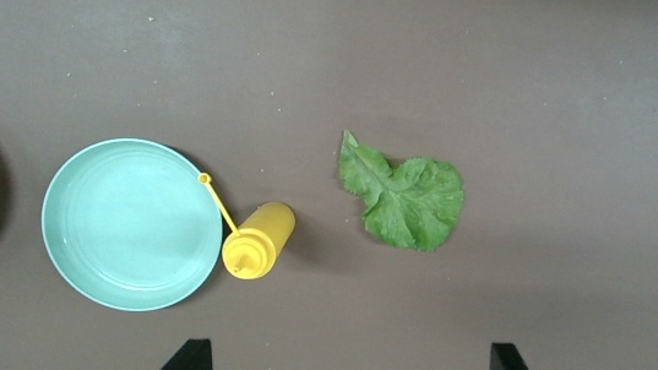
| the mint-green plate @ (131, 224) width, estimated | 7.5 in. |
